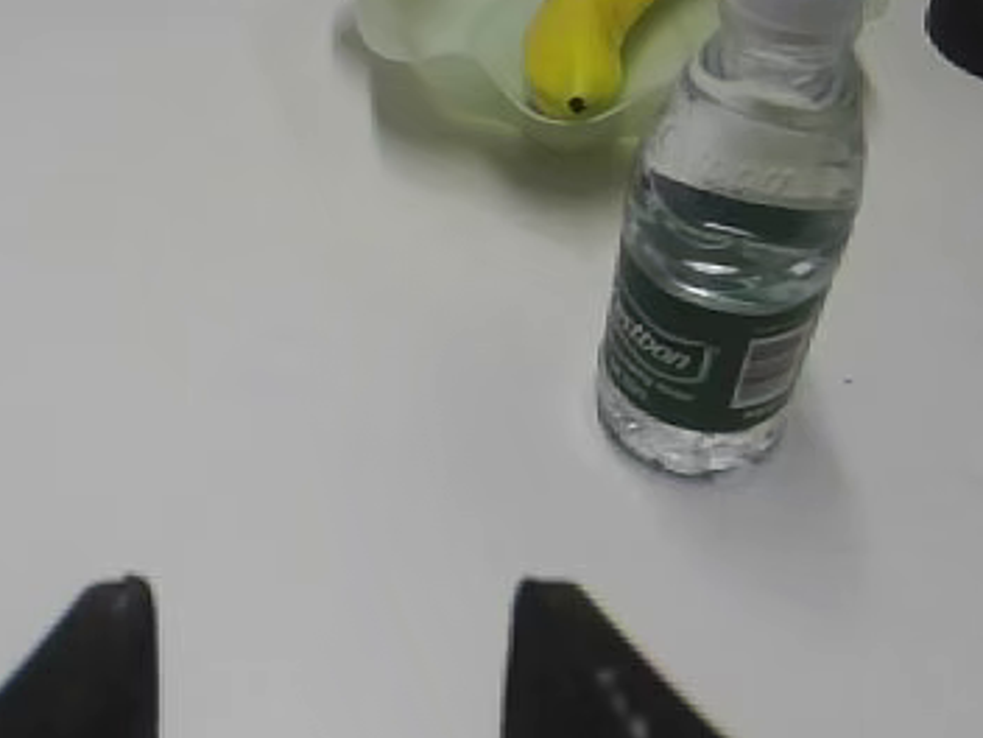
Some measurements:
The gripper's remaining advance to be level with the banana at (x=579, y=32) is 39.2 centimeters.
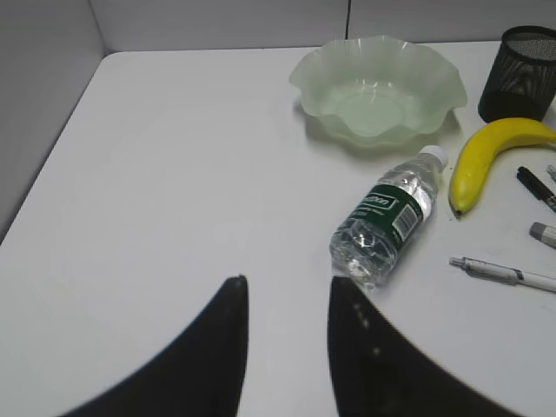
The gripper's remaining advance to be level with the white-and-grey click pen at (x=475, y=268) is 25.0 centimeters.
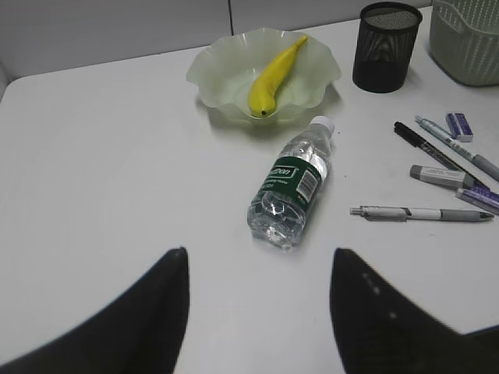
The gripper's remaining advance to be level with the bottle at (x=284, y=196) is 24.5 centimeters.
